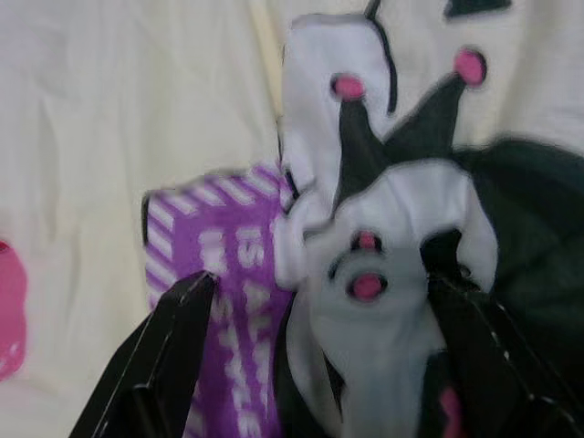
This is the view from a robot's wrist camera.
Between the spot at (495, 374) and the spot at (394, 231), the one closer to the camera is the spot at (495, 374).
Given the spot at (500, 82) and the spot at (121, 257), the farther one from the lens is the spot at (121, 257).
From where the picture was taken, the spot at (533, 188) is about 9 cm away.
